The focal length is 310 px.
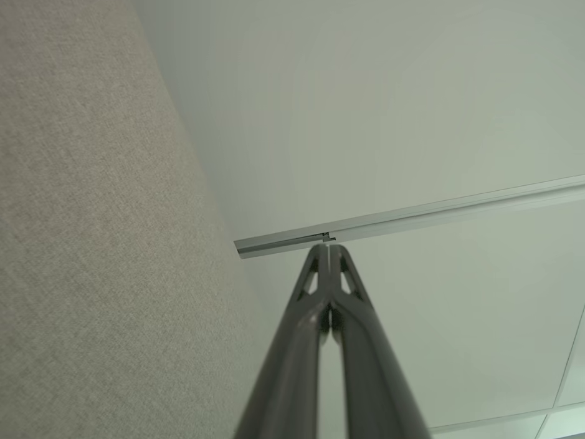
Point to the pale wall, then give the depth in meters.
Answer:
(435,86), 0.503 meters

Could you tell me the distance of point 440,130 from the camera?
545 millimetres

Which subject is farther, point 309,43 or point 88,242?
point 309,43

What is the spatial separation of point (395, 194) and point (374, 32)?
1.010 feet

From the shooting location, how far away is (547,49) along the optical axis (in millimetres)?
450

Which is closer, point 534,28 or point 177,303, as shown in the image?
point 177,303

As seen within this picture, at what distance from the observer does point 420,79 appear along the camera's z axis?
50.0 centimetres

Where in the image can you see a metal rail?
[472, 202]

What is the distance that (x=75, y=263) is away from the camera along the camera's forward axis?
7.03 inches

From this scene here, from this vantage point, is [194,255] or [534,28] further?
[534,28]

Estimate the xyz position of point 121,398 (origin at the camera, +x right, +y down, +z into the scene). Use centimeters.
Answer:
(-9.9, 10.4, 19.2)

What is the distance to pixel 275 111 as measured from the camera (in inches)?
22.56

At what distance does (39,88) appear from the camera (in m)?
0.174

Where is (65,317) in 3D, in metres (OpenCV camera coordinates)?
(-0.114, 0.049, 0.168)

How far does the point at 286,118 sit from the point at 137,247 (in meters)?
0.418

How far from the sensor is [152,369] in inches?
8.65

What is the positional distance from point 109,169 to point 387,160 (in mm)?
488

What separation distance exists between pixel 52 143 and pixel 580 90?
0.739 m

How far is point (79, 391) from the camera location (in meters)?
0.168
